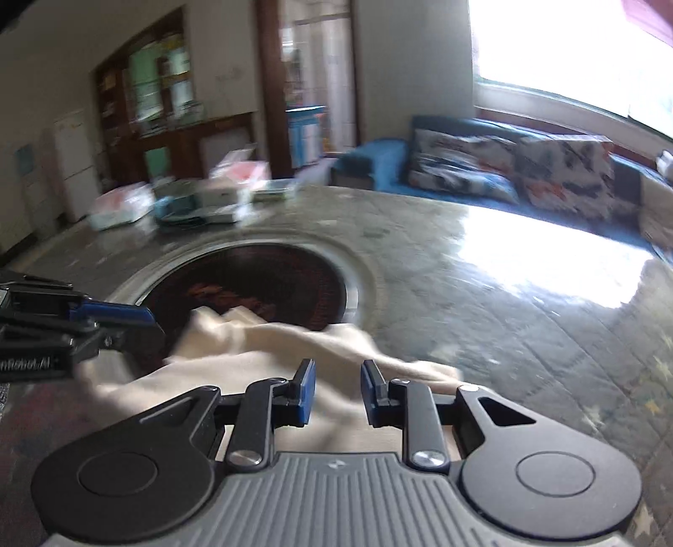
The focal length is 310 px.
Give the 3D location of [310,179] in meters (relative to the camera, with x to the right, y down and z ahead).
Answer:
(-0.258, -1.093, 2.887)

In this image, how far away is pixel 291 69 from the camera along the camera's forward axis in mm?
3081

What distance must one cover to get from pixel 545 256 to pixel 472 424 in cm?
34.8

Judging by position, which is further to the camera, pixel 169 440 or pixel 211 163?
pixel 211 163

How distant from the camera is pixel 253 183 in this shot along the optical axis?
1.657ft

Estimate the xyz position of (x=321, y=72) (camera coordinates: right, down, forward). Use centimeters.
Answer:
(-20.5, -302.9, 354.2)

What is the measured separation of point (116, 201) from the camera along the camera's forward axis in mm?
487

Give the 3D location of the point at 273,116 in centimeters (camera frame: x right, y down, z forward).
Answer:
(-51.7, -142.5, 221.5)

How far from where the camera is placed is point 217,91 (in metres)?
2.21

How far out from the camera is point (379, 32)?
1.50 m

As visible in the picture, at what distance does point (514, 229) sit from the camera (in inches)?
15.11

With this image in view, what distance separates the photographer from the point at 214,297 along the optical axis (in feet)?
0.98

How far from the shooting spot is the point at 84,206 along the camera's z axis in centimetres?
297.8

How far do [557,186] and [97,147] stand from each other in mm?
5305

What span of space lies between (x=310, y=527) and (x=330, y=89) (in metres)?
4.68

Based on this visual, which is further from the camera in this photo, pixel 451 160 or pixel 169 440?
pixel 451 160

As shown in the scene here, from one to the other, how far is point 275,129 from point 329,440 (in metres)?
2.62

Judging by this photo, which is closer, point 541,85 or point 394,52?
point 394,52

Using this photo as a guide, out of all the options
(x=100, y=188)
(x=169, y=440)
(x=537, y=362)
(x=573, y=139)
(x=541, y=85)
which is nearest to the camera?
(x=169, y=440)

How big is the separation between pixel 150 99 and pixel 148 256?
15.148ft

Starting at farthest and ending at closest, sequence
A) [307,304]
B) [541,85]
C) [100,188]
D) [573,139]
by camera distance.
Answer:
[100,188], [541,85], [573,139], [307,304]

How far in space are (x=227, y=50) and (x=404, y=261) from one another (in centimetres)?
277.1

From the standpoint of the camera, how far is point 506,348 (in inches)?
8.49
